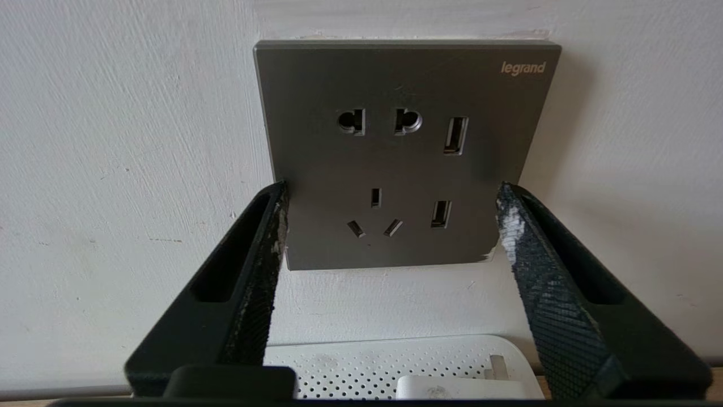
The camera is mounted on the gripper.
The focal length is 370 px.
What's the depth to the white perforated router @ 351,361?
I'd say 8.1 inches.

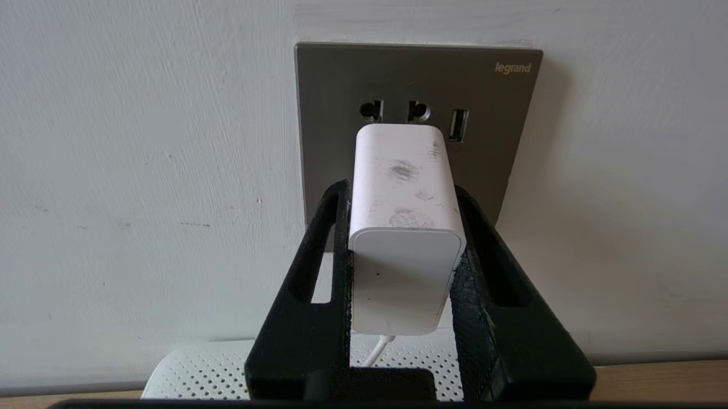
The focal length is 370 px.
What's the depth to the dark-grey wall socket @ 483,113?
I'd say 5.5 inches.

